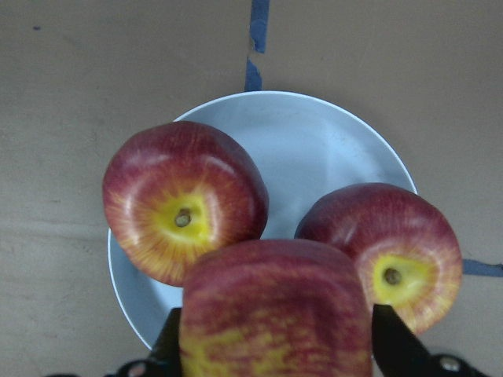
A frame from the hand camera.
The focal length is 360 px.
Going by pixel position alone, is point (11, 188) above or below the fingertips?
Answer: above
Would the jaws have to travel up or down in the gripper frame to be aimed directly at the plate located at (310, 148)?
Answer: up
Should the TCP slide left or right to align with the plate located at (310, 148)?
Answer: right
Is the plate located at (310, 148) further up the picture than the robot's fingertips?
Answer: yes
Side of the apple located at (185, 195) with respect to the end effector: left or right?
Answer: left
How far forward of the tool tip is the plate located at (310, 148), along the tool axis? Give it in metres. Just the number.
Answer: 0.066
